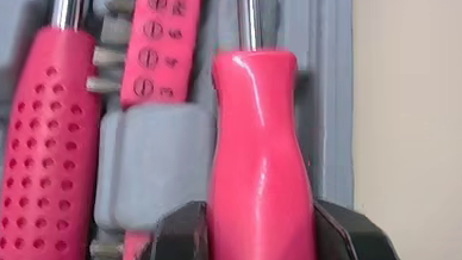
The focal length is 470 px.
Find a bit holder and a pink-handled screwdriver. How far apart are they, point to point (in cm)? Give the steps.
Bit holder: at (158, 30), depth ≈ 11.0 cm
Pink-handled screwdriver: at (31, 255), depth ≈ 10.0 cm
Gap in the image plane ≈ 5.7 cm
Depth gap = 11.0 - 10.0 = 1.0 cm
Distance = √(gap in the image plane² + depth gap²) = √(5.7² + 1.0²) = 5.8 cm
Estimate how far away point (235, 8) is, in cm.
12.2
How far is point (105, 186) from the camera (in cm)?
10.6
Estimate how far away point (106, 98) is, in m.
0.114
